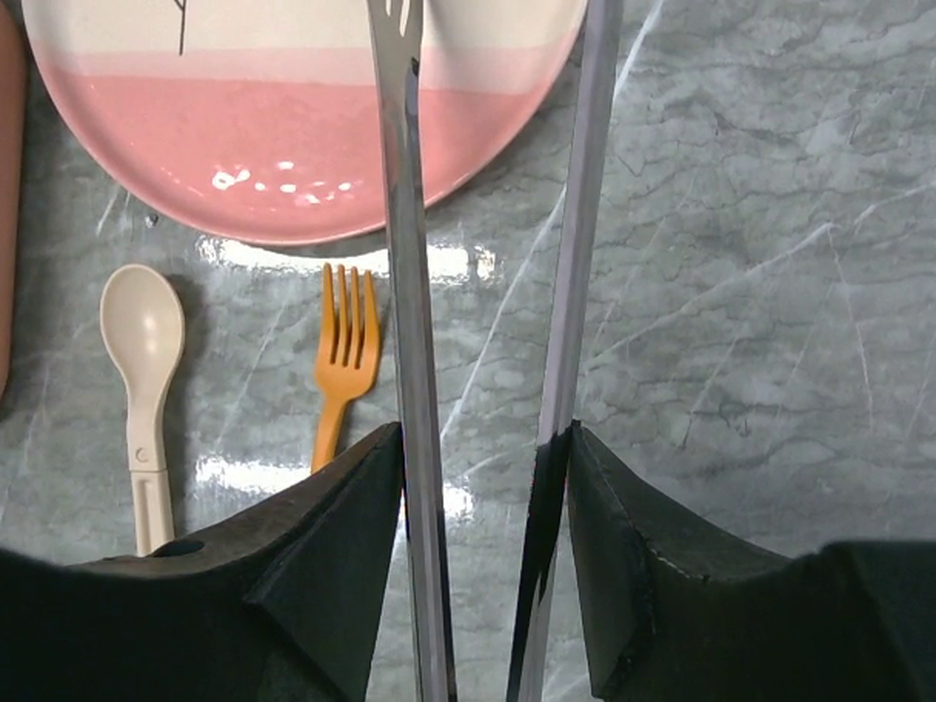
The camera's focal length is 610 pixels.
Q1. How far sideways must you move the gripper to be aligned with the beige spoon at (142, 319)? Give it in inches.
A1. 5.1 inches left, roughly.

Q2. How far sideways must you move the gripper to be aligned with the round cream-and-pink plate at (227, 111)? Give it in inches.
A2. 3.8 inches left, roughly.

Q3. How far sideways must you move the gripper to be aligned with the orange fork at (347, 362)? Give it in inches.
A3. 2.1 inches left, roughly.

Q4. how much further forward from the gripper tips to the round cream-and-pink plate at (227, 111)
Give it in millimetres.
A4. Around 128 millimetres to go.

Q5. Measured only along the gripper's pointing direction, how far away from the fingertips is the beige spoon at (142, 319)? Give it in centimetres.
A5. 7.3 centimetres in the pointing direction.

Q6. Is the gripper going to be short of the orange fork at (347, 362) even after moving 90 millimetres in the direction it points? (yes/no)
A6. No.

